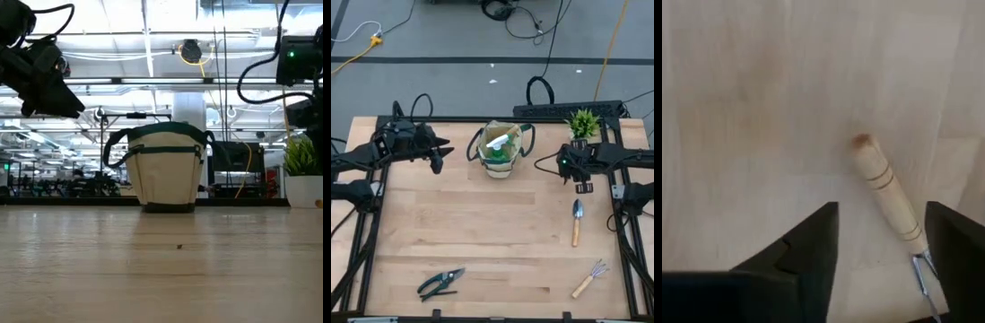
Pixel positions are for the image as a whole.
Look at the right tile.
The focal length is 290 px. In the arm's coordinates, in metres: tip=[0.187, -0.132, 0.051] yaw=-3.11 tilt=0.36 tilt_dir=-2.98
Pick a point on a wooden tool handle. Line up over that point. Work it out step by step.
Wooden tool handle: at (880, 183)
Spot straight below the gripper: (834, 166)
Offset right in the picture ≈ 0.028 m
Offset up in the picture ≈ -0.014 m
Picture right, in the arm's axes = (cos(yaw), sin(yaw)) = (cos(-3.11), sin(-3.11)) = (-1.000, -0.032)
Picture up, in the arm's axes = (-sin(yaw), cos(yaw)) = (0.032, -1.000)
Move = offset right × picture right + offset up × picture up = 0.028 × (-1.000, -0.032) + (-0.014) × (0.032, -1.000) = (-0.028, 0.013) m
Goal = tip + move = (0.187, -0.132) + (-0.028, 0.013) = (0.159, -0.119) m
Length of the move = √((-0.028)² + 0.013²) = 0.031 m
Lined up to begin with (within 0.02 m)? 0.031 ≥ 0.02, so no
